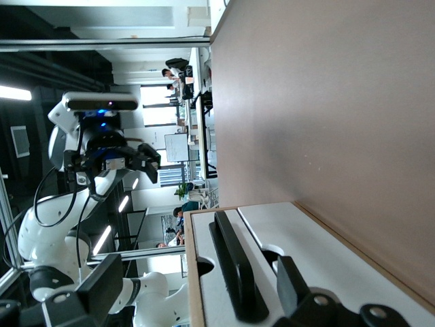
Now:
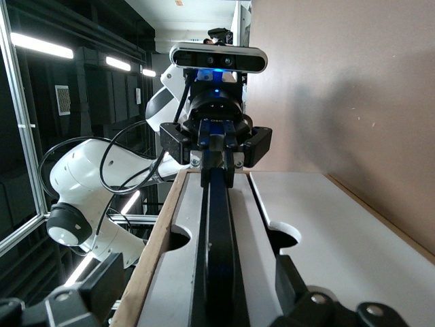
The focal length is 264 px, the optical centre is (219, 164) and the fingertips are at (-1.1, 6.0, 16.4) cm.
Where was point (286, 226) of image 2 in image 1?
[273, 246]
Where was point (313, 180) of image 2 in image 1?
[285, 209]
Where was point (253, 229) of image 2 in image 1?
[252, 251]
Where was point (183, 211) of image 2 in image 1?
[201, 246]
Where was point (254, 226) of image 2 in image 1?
[253, 249]
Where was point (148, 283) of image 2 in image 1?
[200, 294]
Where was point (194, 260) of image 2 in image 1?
[223, 277]
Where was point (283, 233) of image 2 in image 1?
[272, 251]
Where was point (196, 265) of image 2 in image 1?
[225, 280]
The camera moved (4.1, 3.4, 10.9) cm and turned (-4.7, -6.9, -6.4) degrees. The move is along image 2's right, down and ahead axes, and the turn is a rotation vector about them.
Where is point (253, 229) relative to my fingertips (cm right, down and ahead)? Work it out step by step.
In image 1: (252, 251)
Lens distortion: small
Corrected for the turn = (252, 251) rotated by (4.7, 6.9, 6.4) degrees = (275, 234)
Shift in x = 275 - 253 = 22 px
Pixels from centre = 275 - 219 = 56 px
Depth = (focal length * move right - pixels from centre * move ahead) / shift = (264 * 4.1 - 56 * 10.9) / 22 = (1082.4 - 610.4) / 22 = 472 / 22 = 21.5 cm
Right of the camera = (x - centre x) * depth / focal length = (253 - 219) * 21.5 / 264 = 2.8 cm
Down from the camera = (y - centre y) * depth / focal length = (229 - 164) * 21.5 / 264 = 5.3 cm
From the fingertips = (right, down, depth) - fingertips = (2.8, 5.3, 21.5) - (-1.1, 6.0, 16.4) = (3.9, -0.7, 5.1) cm
Would the fingertips close on that exact spot? no
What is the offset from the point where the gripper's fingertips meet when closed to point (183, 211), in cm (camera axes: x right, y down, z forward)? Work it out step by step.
In image 1: (201, 246)
Lens distortion: small
Corrected for the turn = (201, 246) rotated by (4.7, 6.9, 6.4) degrees = (225, 222)
Shift in x = 225 - 183 = 42 px
Pixels from centre = 225 - 219 = 6 px
Depth = (focal length * move right - pixels from centre * move ahead) / shift = (264 * 4.1 - 6 * 10.9) / 42 = (1082.4 - 65.4) / 42 = 1017 / 42 = 24.2 cm
Right of the camera = (x - centre x) * depth / focal length = (183 - 219) * 24.2 / 264 = -3.3 cm
Down from the camera = (y - centre y) * depth / focal length = (211 - 164) * 24.2 / 264 = 4.3 cm
From the fingertips = (right, down, depth) - fingertips = (-3.3, 4.3, 24.2) - (-1.1, 6.0, 16.4) = (-2.2, -1.7, 7.8) cm
Would the fingertips close on that exact spot? no
